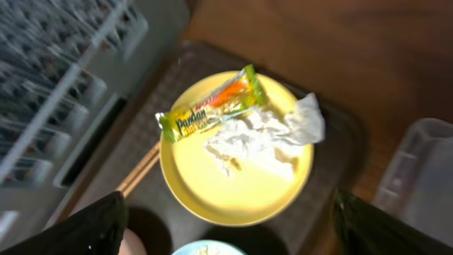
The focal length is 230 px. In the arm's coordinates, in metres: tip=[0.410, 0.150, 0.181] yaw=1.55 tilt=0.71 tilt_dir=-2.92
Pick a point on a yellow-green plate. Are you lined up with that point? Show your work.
Yellow-green plate: at (243, 191)
Where the gripper would land if it went straight down: (256, 195)
Gap right in the picture ≈ -0.016 m
Gap up in the picture ≈ 0.005 m
Picture right, in the arm's axes = (cos(yaw), sin(yaw)) = (cos(1.55), sin(1.55)) = (0.021, 1.000)
Picture up, in the arm's axes = (-sin(yaw), cos(yaw)) = (-1.000, 0.021)
Move = gap right · picture right + gap up · picture up = -0.016 · (0.021, 1.000) + 0.005 · (-1.000, 0.021) = (-0.005, -0.016) m
Goal = tip + move = (0.410, 0.150) + (-0.005, -0.016) = (0.405, 0.134) m
Length of the move = √((-0.005)² + (-0.016)²) = 0.017 m
Lined up (within 0.02 m)? 0.017 < 0.02, so yes
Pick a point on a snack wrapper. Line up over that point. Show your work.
Snack wrapper: at (211, 106)
Where the gripper would land if it went straight down: (256, 195)
Gap right in the picture ≈ -0.053 m
Gap up in the picture ≈ 0.108 m
Picture right, in the arm's axes = (cos(yaw), sin(yaw)) = (cos(1.55), sin(1.55)) = (0.021, 1.000)
Picture up, in the arm's axes = (-sin(yaw), cos(yaw)) = (-1.000, 0.021)
Move = gap right · picture right + gap up · picture up = -0.053 · (0.021, 1.000) + 0.108 · (-1.000, 0.021) = (-0.109, -0.051) m
Goal = tip + move = (0.410, 0.150) + (-0.109, -0.051) = (0.301, 0.099) m
Length of the move = √((-0.109)² + (-0.051)²) = 0.120 m
Already lined up (within 0.02 m)? 0.120 ≥ 0.02, so no
